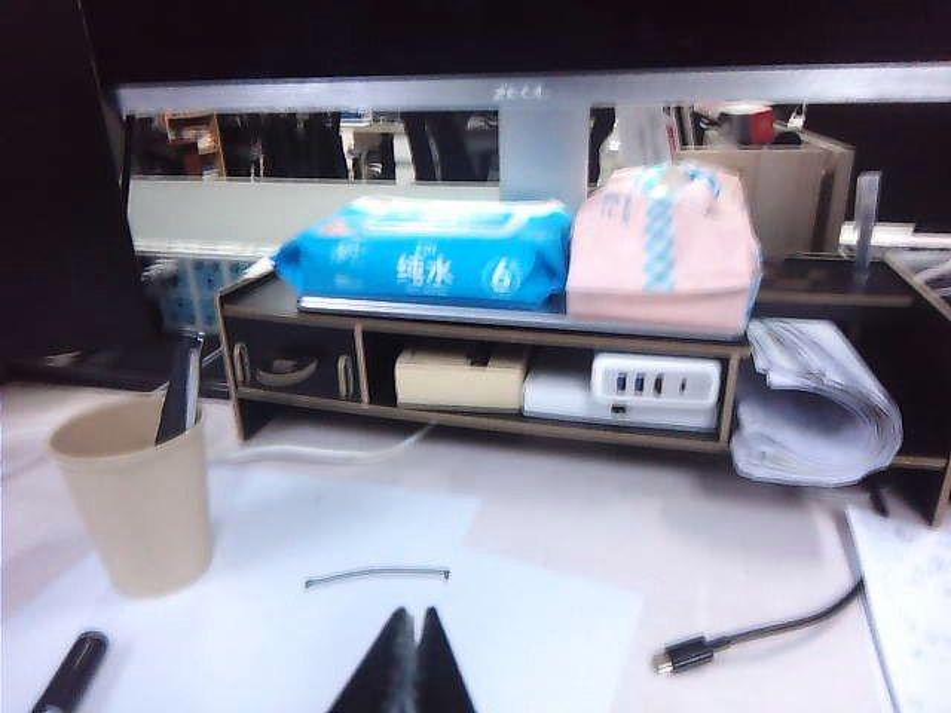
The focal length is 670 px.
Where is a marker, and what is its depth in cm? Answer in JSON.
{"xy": [67, 672], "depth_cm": 30.4}
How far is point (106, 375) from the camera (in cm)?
62.6
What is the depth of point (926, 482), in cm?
42.1
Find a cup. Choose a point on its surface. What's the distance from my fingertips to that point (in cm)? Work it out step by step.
Where the fingertips would meet: pixel (421, 617), depth ~ 9.6 cm
Cup: pixel (137, 498), depth ~ 33.6 cm
Forward = object depth - fingertip depth = 33.6 - 9.6 = 24.0 cm
Right of the fingertips ~ -16.3 cm
Down from the fingertips ~ 3.4 cm
Total distance = sqrt(forward**2 + right**2 + down**2) = sqrt(24.0**2 + (-16.3)**2 + 3.4**2) = 29.2 cm
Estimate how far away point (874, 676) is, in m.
0.309
